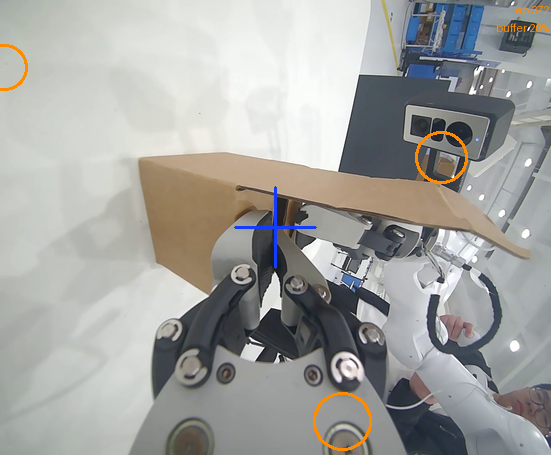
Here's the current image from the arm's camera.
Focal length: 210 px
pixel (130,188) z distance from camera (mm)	128
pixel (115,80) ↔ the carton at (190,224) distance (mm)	86
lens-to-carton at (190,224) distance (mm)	124
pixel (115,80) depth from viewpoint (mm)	103
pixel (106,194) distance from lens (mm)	117
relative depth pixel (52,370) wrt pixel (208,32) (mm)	-22
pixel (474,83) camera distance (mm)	4898
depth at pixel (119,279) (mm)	138
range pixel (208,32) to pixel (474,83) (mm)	8238
